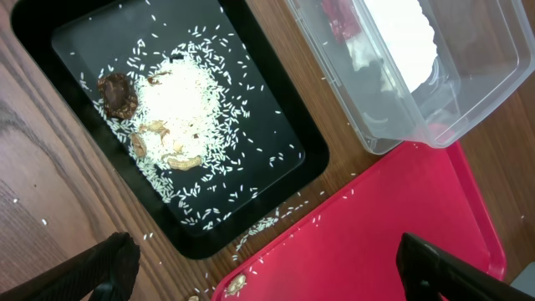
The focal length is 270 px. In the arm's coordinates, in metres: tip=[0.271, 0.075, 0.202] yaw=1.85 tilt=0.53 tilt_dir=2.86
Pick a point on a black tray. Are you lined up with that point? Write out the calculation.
Black tray: pixel (54, 28)
Spot straight below the gripper: (207, 178)
Error right in the picture ≈ -0.143 m
Error up in the picture ≈ 0.144 m
Picture right, in the arm's axes = (cos(yaw), sin(yaw)) = (cos(1.85), sin(1.85)) = (-0.276, 0.961)
Picture up, in the arm's axes = (-sin(yaw), cos(yaw)) = (-0.961, -0.276)
Move = error right · picture right + error up · picture up = -0.143 · (-0.276, 0.961) + 0.144 · (-0.961, -0.276) = (-0.099, -0.177) m
New position = tip + move = (0.271, 0.075) + (-0.099, -0.177) = (0.172, -0.102) m
Length of the move = √((-0.099)² + (-0.177)²) = 0.203 m
Lined up (within 0.02 m)? 0.203 ≥ 0.02, so no
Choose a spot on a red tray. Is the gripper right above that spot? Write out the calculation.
Red tray: pixel (328, 262)
Spot straight below the gripper: (207, 178)
Error right in the picture ≈ 0.153 m
Error up in the picture ≈ -0.110 m
Picture right, in the arm's axes = (cos(yaw), sin(yaw)) = (cos(1.85), sin(1.85)) = (-0.276, 0.961)
Picture up, in the arm's axes = (-sin(yaw), cos(yaw)) = (-0.961, -0.276)
Move = error right · picture right + error up · picture up = 0.153 · (-0.276, 0.961) + (-0.110) · (-0.961, -0.276) = (0.063, 0.177) m
New position = tip + move = (0.271, 0.075) + (0.063, 0.177) = (0.334, 0.252) m
Length of the move = √(0.063² + 0.177²) = 0.188 m
Lined up (within 0.02 m)? 0.188 ≥ 0.02, so no
